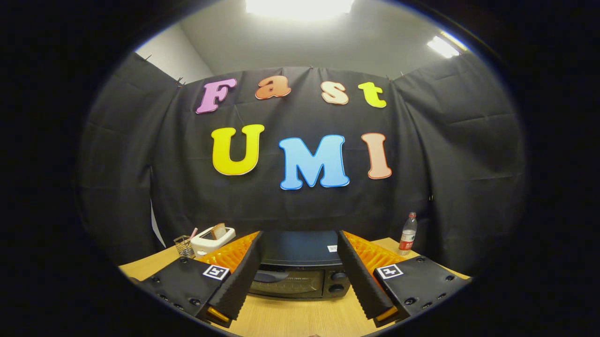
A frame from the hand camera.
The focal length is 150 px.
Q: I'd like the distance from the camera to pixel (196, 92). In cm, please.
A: I'd estimate 81.6cm.
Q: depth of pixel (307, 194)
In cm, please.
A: About 75.6cm from the camera.
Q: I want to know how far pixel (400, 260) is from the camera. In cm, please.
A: Roughly 7.4cm.
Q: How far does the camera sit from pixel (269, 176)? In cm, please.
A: Estimated at 76.3cm.
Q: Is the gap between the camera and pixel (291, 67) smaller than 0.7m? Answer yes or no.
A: No.
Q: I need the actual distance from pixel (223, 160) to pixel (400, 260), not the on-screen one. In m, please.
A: Best guess: 0.864m.
